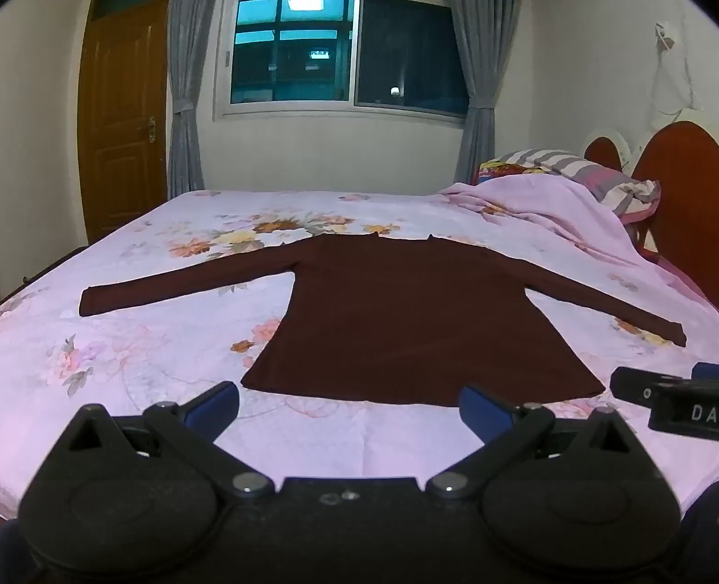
distance the spot at pixel (385,294) to the floral bed at pixel (132,360) (centimetres):
37.4
the spot at pixel (157,46) → the spot at pixel (210,330) length (centimetres):
238.9
the floral bed at pixel (132,360) or the spot at pixel (385,294) nearer camera:
floral bed at pixel (132,360)
sensor-to-spot at pixel (187,315) distance (centimetres):
44.5
